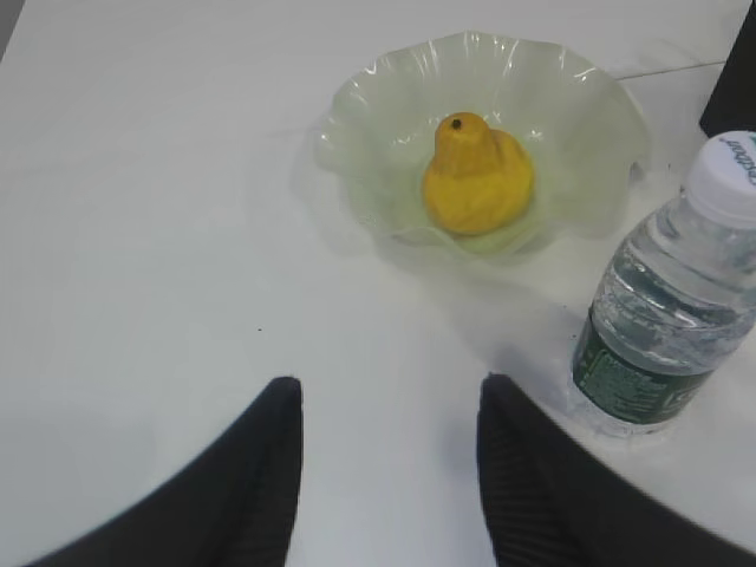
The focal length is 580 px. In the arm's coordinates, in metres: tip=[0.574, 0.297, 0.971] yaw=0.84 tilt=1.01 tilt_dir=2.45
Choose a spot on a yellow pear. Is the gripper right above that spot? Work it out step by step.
Yellow pear: pixel (477, 176)
Where the gripper would land: below the image
Offset right in the image ~ 0.049 m
Offset up in the image ~ 0.218 m
Image right, in the arm's axes = (cos(yaw), sin(yaw)) = (cos(0.84), sin(0.84)) = (0.667, 0.745)
Image up, in the arm's axes = (-sin(yaw), cos(yaw)) = (-0.745, 0.667)
Move = offset right * image right + offset up * image up = 0.049 * (0.667, 0.745) + 0.218 * (-0.745, 0.667) = (-0.130, 0.182) m
New position = tip + move = (0.574, 0.297) + (-0.130, 0.182) = (0.444, 0.479) m
Distance to move = sqrt((-0.130)**2 + 0.182**2) = 0.224 m
Lined up (within 0.02 m)? 0.224 >= 0.02, so no
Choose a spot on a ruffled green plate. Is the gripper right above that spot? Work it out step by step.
Ruffled green plate: pixel (353, 108)
Where the gripper would land: below the image
Offset right in the image ~ -0.033 m
Offset up in the image ~ 0.308 m
Image right, in the arm's axes = (cos(yaw), sin(yaw)) = (cos(0.84), sin(0.84)) = (0.667, 0.745)
Image up, in the arm's axes = (-sin(yaw), cos(yaw)) = (-0.745, 0.667)
Move = offset right * image right + offset up * image up = -0.033 * (0.667, 0.745) + 0.308 * (-0.745, 0.667) = (-0.251, 0.181) m
New position = tip + move = (0.574, 0.297) + (-0.251, 0.181) = (0.323, 0.478) m
Distance to move = sqrt((-0.251)**2 + 0.181**2) = 0.309 m
Lined up (within 0.02 m)? 0.309 >= 0.02, so no
